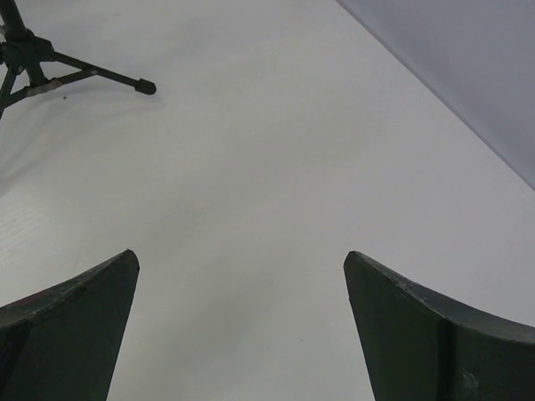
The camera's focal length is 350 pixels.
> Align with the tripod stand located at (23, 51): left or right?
Left.
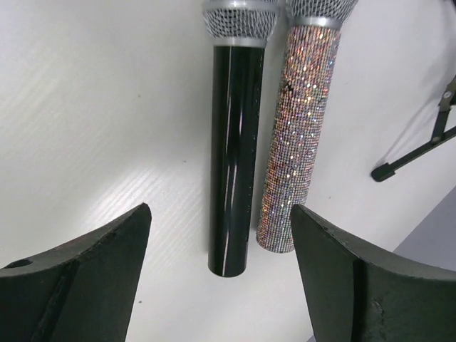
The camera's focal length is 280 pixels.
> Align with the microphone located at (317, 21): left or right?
Right.
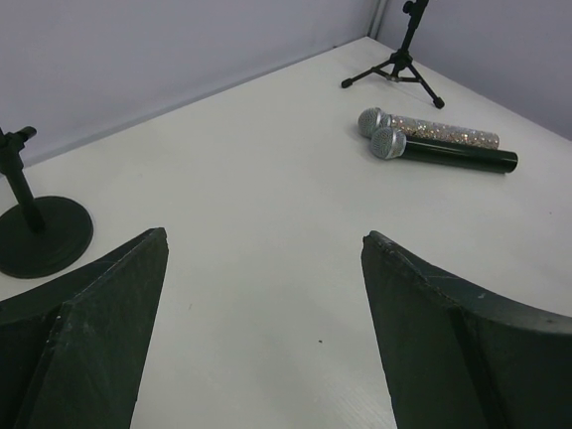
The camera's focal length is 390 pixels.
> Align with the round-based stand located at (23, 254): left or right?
Left.
